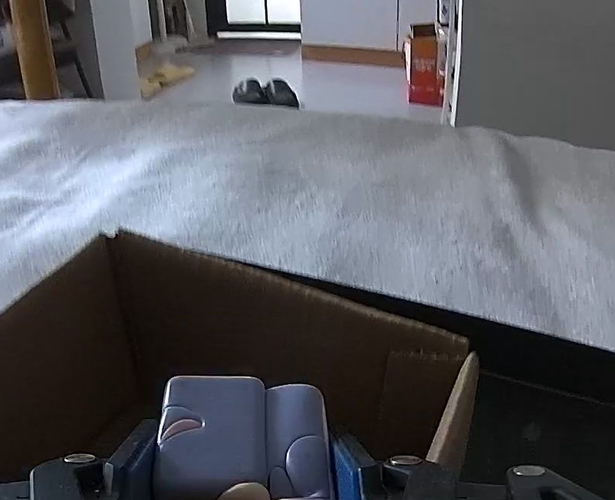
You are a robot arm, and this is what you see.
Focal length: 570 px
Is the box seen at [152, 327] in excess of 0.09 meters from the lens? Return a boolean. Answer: True
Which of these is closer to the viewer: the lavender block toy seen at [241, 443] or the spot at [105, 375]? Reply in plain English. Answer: Looks like the lavender block toy seen at [241, 443].
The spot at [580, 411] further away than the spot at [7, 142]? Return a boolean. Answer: False
